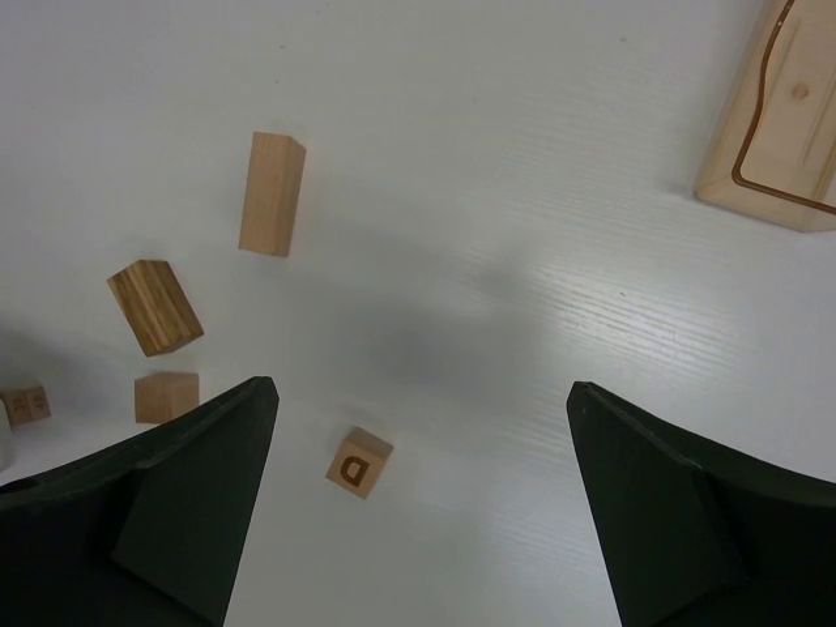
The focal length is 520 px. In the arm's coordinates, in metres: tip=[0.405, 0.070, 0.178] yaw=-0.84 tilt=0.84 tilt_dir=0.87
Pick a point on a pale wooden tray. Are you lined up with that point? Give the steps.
Pale wooden tray: pixel (771, 131)
Spot straight below the gripper: (465, 346)
Offset right in the image ≈ 0.182 m
Offset up in the image ≈ 0.130 m
Image right, in the arm's axes = (cos(yaw), sin(yaw)) = (cos(-0.84), sin(-0.84)) = (0.667, -0.745)
Image up, in the arm's axes = (-sin(yaw), cos(yaw)) = (0.745, 0.667)
Move = offset right * image right + offset up * image up = 0.182 * (0.667, -0.745) + 0.130 * (0.745, 0.667) = (0.218, -0.049) m
Goal = tip + move = (0.405, 0.070) + (0.218, -0.049) = (0.623, 0.021) m
Distance to move = sqrt(0.218^2 + (-0.049)^2) = 0.223 m
Lined up (within 0.02 m)? 0.223 >= 0.02, so no
